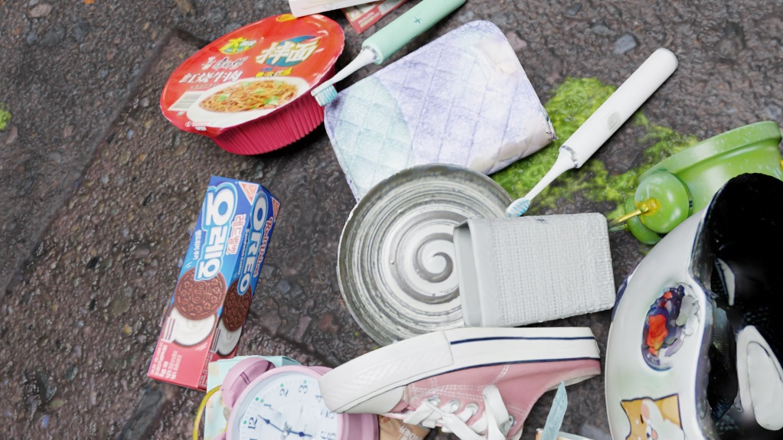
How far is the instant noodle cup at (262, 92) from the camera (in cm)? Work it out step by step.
Edge pixels: (164, 116), (344, 32)
Real size ≈ 19.9 cm
Size in the image = √((344 − 164)² + (116 − 32)²) = 199 px
Focal length ≈ 700 px
Depth = focal length × real size ÷ size in the image = 700 × 19.9 ÷ 199 = 70.0 cm
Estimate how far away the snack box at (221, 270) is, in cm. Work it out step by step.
Edge pixels: (246, 181), (184, 386)
Real size ≈ 20.9 cm
Size in the image = √((246 − 184)² + (386 − 181)²) = 214 px
Depth = focal length × real size ÷ size in the image = 700 × 20.9 ÷ 214 = 68.4 cm
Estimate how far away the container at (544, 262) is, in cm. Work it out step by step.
Edge pixels: (455, 264), (612, 264)
Real size ≈ 13.0 cm
Size in the image = 612 − 455 = 157 px
Depth = focal length × real size ÷ size in the image = 700 × 13.0 ÷ 157 = 58.0 cm
